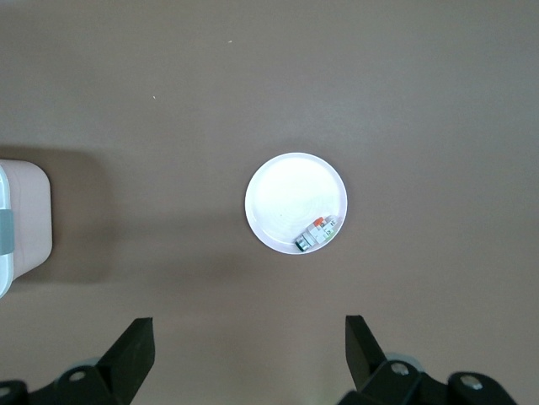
| depth to the pink plate | 60.1 cm |
| the pink plate width (real) | 18.6 cm |
